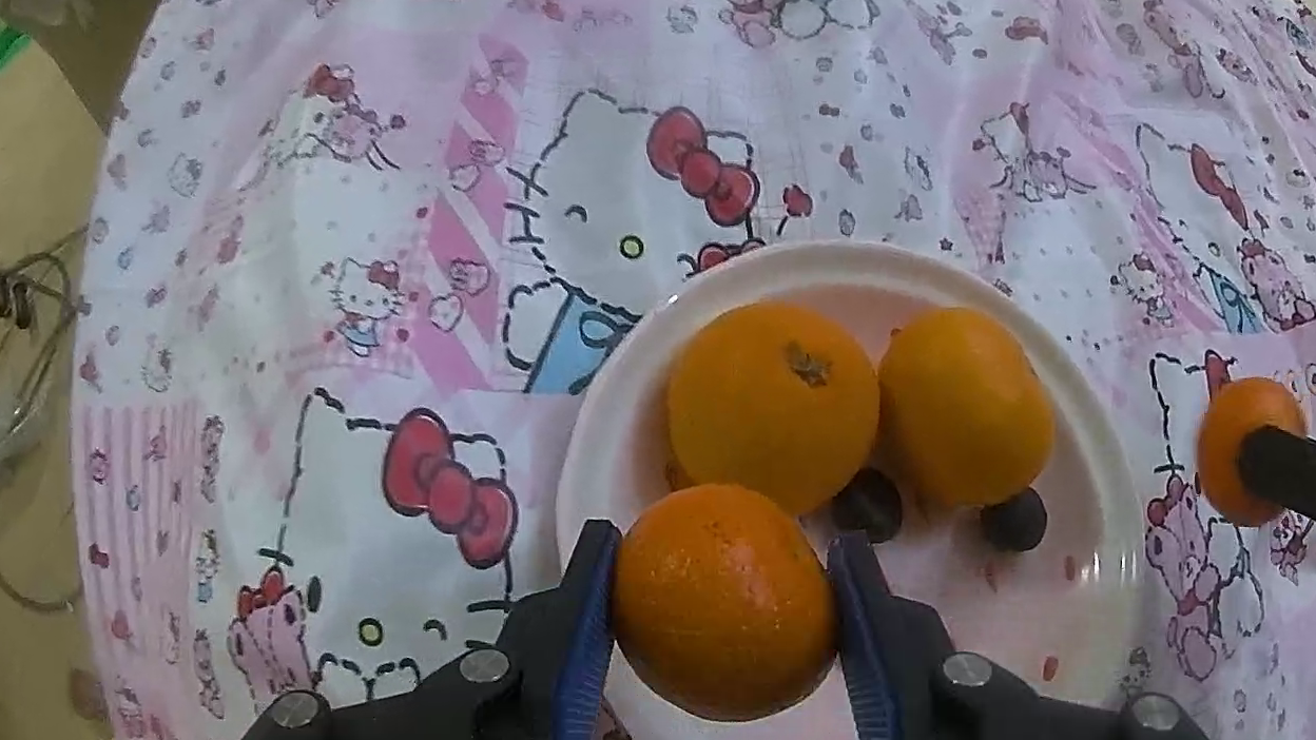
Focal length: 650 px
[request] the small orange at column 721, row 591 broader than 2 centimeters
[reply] Yes
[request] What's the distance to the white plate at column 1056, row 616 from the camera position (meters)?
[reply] About 0.197 meters
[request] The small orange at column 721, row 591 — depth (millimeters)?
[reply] About 94 millimeters
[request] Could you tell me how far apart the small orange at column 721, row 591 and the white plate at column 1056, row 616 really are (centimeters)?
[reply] About 16.5 centimeters
